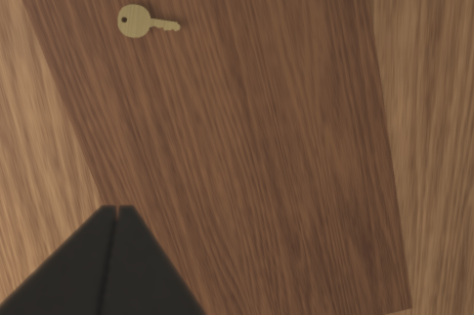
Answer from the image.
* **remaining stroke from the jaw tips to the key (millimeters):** 266
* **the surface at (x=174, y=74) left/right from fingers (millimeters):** 16 right
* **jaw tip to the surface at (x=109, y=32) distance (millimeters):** 272
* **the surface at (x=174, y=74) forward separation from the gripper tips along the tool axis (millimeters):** 268
